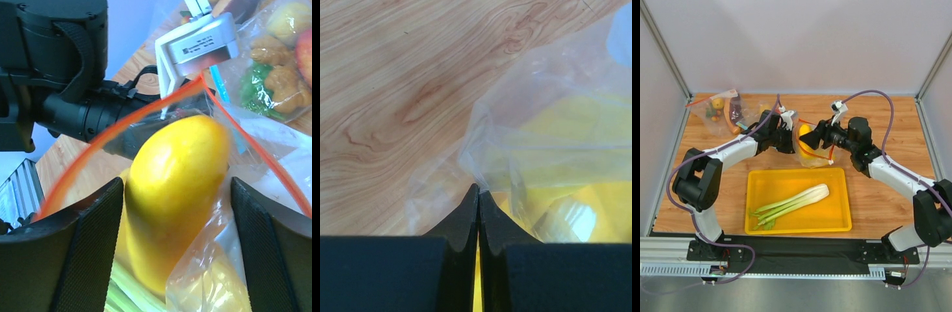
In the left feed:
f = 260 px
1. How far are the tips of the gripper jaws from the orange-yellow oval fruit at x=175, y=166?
27 millimetres in a straight line.
